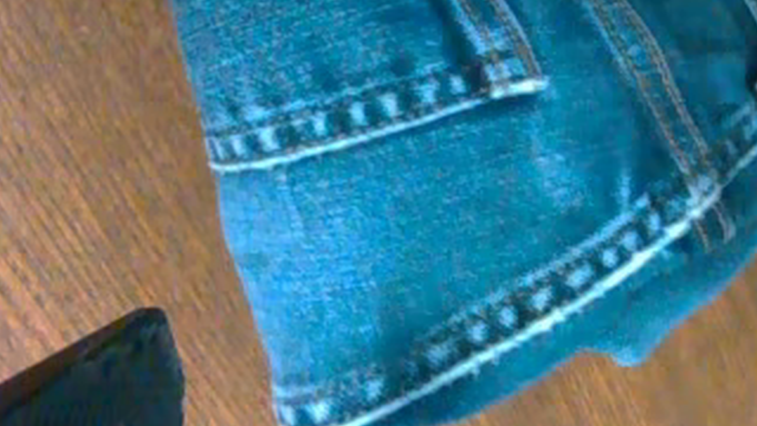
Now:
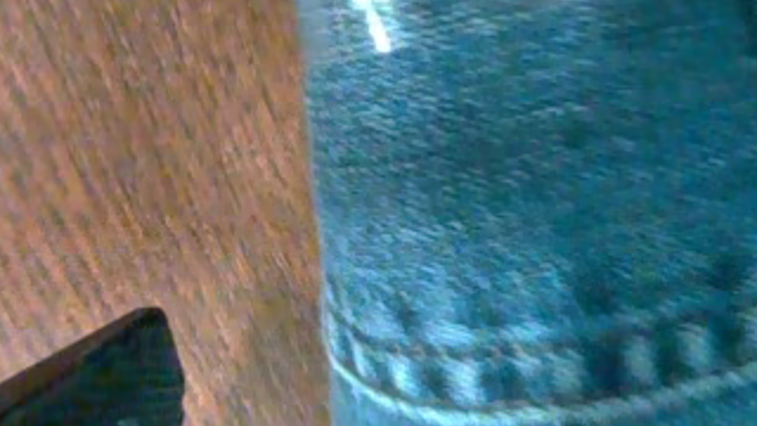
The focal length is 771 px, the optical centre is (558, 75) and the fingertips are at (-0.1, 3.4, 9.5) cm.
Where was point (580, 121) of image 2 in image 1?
out of view
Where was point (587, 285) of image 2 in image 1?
[323, 76]
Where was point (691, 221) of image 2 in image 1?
[374, 36]
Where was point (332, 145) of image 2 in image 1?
[183, 25]
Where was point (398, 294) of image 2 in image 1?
[227, 97]
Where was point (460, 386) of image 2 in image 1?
[266, 142]
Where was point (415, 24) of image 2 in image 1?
out of view
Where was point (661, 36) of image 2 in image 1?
out of view
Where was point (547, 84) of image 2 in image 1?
out of view
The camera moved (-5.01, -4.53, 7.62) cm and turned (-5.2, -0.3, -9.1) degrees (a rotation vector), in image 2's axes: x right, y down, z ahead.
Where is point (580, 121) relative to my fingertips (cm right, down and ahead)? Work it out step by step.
In image 1: out of view, so can't triangulate
Depth ≈ 8.3 cm
Right of the camera = (x − centre x) × depth ÷ focal length = (580 − 558) × 8.3 ÷ 771 = 0.2 cm
Down from the camera = (y − centre y) × depth ÷ focal length = (121 − 75) × 8.3 ÷ 771 = 0.5 cm
Offset = (right, down, depth) − fingertips = (0.2, 0.5, 8.3) − (-0.1, 3.4, 9.5) = (0.3, -2.9, -1.2) cm
If I closed now, would that point be between the fingertips? no
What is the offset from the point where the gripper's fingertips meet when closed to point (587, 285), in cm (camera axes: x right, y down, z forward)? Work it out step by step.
In image 1: (323, 76)
Lens distortion: small
Corrected for the turn = (323, 76) rotated by (5.2, 0.3, 9.1) degrees = (334, -31)
Parallax in y = -31 − 285 = -316 px
Pixels from centre = -31 − 75 = -106 px
Depth = (focal length × move down − pixels from centre × move ahead) ÷ parallax = (771 × (-4.53) − (-106) × 7.62) ÷ (-316) = (-3492.63 − (-807.72)) ÷ (-316) = -2684.91 ÷ (-316) = 8.5 cm
Right of the camera = (x − centre x) × depth ÷ focal length = (587 − 558) × 8.5 ÷ 771 = 0.3 cm
Down from the camera = (y − centre y) × depth ÷ focal length = (285 − 75) × 8.5 ÷ 771 = 2.3 cm
Offset = (right, down, depth) − fingertips = (0.3, 2.3, 8.5) − (-0.1, 3.4, 9.5) = (0.4, -1.1, -1.0) cm
If I closed now, would that point be between the fingertips? maybe
